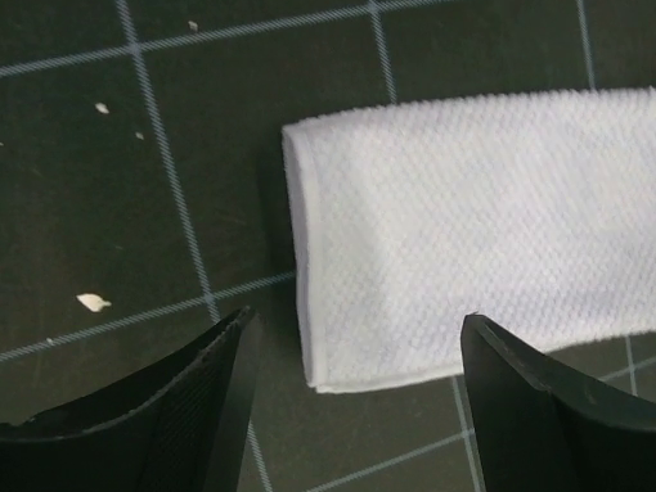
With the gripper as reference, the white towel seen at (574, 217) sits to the right.
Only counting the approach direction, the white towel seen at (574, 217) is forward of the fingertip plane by 10 cm.
